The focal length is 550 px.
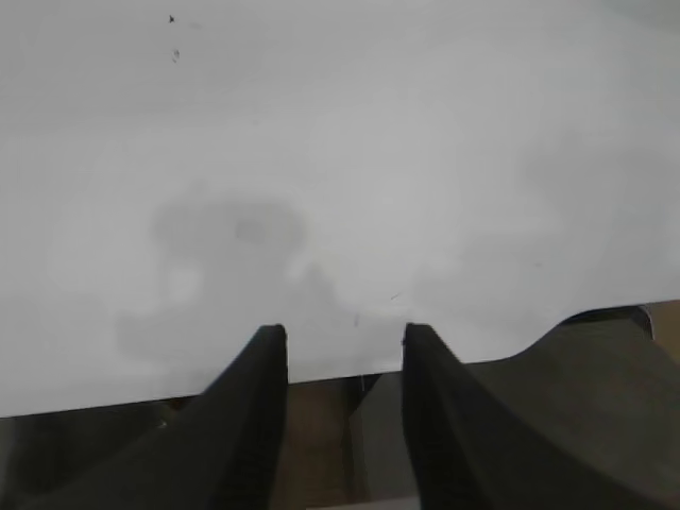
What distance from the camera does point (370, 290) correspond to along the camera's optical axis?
0.33 m

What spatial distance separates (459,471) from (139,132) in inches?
11.56

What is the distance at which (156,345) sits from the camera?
32.2 cm

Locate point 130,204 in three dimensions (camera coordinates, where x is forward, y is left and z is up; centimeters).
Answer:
(32.0, 12.6, 2.1)

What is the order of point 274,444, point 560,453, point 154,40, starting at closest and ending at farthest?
point 560,453, point 274,444, point 154,40

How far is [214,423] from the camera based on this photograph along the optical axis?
0.266ft

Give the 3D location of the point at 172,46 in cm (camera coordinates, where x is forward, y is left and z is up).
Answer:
(31.8, 10.0, 11.2)

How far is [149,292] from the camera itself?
0.32 meters

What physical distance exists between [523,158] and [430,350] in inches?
9.73

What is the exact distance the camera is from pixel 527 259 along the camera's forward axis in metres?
0.33

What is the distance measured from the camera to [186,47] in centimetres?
31.8

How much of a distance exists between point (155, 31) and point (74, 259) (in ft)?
0.46

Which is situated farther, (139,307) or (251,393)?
(139,307)

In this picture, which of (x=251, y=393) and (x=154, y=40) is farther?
(x=154, y=40)

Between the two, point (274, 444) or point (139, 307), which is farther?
point (139, 307)

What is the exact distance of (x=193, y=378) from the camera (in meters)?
0.32

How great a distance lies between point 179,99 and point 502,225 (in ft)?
0.67

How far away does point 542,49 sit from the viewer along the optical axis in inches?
12.81

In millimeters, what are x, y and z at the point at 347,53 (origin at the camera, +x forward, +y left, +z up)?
(322, -1, 109)

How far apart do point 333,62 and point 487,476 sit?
288 millimetres

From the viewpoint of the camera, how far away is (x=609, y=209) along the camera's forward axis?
0.33 meters

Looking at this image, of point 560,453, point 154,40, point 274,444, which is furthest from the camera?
point 154,40

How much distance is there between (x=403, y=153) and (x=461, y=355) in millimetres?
125
